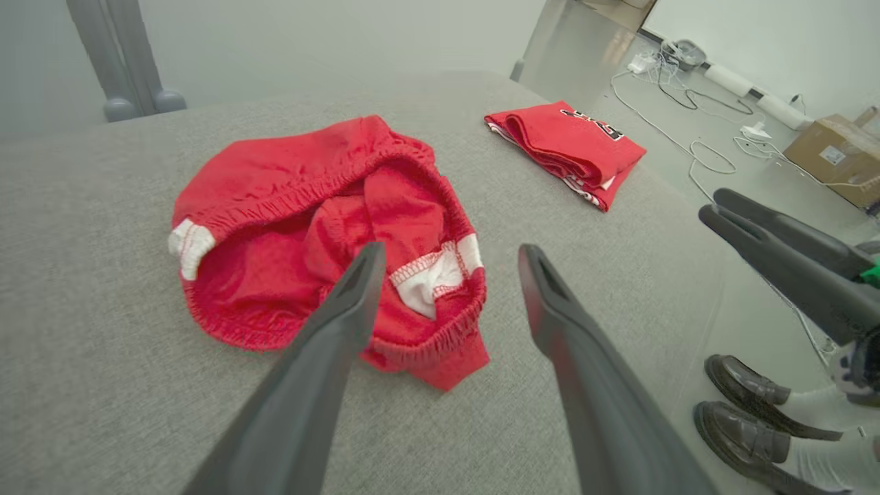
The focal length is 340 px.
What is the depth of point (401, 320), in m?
0.164
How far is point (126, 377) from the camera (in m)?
0.155
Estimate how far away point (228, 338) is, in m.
0.158
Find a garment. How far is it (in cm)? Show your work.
Location: (300, 196)
Endpoints: (175, 204), (483, 268)
Size in the image = √((483 − 175)² + (268 − 204)²) = 315 px
True size ≈ 16.4 cm
Depth = focal length × true size / size in the image = 340 × 16.4 / 315 = 17.7 cm
